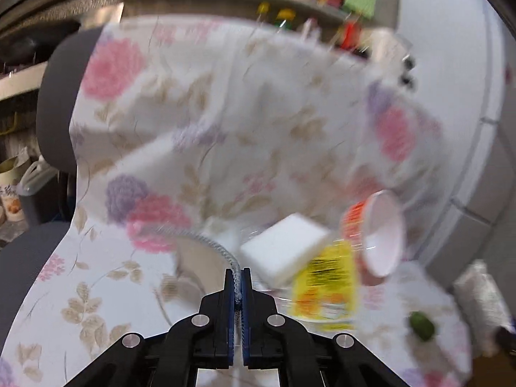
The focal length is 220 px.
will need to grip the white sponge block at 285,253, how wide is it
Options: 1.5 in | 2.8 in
2.8 in
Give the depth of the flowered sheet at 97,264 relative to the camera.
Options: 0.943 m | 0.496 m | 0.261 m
0.261 m
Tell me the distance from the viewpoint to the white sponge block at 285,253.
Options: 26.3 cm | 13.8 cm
26.3 cm
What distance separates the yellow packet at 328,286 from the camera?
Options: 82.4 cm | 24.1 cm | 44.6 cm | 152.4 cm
24.1 cm
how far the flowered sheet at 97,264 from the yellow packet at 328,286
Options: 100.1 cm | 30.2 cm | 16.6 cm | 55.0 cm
30.2 cm
